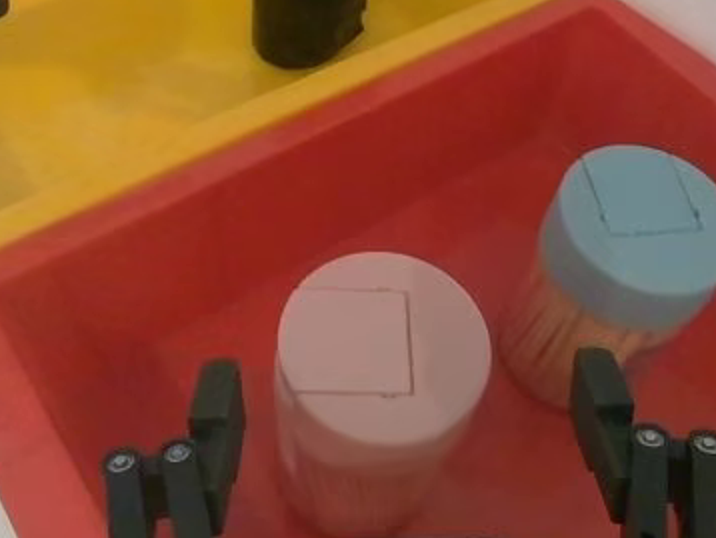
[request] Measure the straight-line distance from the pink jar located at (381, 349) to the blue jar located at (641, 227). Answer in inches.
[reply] 3 inches
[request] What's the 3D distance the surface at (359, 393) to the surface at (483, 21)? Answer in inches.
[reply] 6 inches
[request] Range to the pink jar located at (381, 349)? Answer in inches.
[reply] 7 inches
